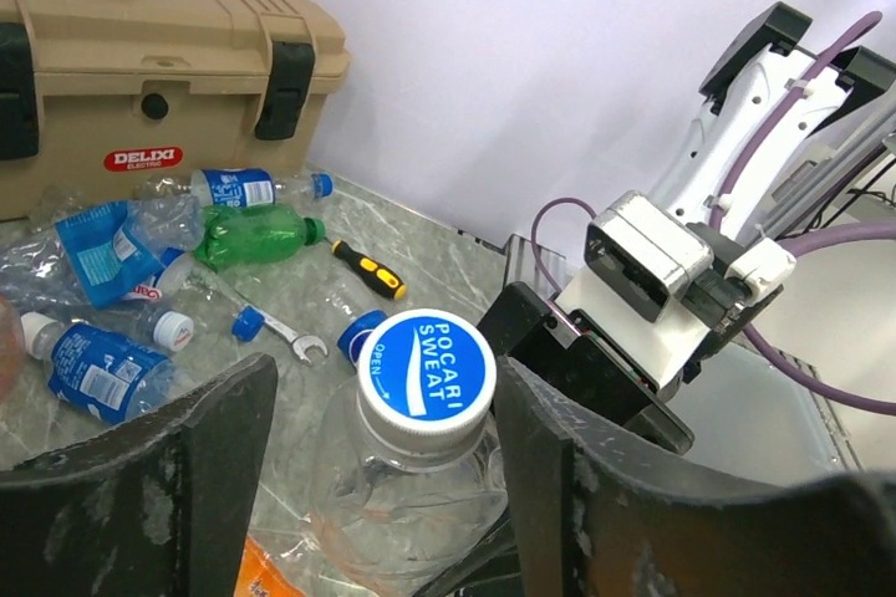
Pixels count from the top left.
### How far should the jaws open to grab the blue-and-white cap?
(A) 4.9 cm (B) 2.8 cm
B

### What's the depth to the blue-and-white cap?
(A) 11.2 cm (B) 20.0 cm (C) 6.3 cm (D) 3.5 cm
A

